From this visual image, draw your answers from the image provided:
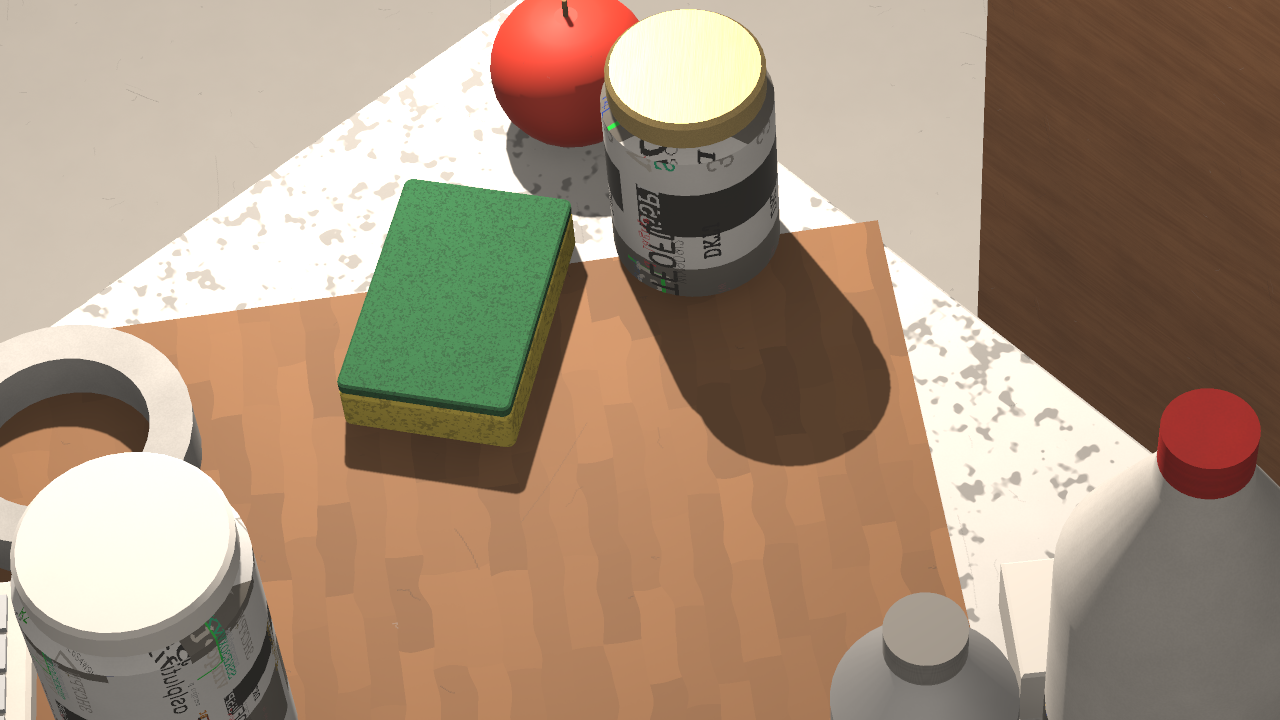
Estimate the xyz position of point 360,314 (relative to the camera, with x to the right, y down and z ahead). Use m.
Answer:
(-0.117, -0.019, 1.429)

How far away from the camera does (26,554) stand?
1222 mm

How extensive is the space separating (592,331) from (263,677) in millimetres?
255

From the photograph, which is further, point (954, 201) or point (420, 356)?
point (954, 201)

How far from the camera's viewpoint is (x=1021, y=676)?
130.0 centimetres

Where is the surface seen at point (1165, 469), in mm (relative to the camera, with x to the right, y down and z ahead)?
(159, 33, 1028)

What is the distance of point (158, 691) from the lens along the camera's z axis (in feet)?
4.01

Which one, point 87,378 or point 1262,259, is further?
point 1262,259

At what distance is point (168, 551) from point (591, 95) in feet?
1.12

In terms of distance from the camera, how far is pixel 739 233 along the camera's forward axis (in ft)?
4.68

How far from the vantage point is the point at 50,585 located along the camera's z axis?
1214 mm

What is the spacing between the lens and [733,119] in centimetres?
137.4

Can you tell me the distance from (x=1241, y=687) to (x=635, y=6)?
155.4cm

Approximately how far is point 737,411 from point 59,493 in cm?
31.3

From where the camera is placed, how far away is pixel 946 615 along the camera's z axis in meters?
1.18

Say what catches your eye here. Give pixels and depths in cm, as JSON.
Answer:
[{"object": "sponge", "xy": [458, 313], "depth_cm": 142.6}]

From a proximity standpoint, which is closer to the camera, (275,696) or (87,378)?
(275,696)

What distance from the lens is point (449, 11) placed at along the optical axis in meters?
2.57
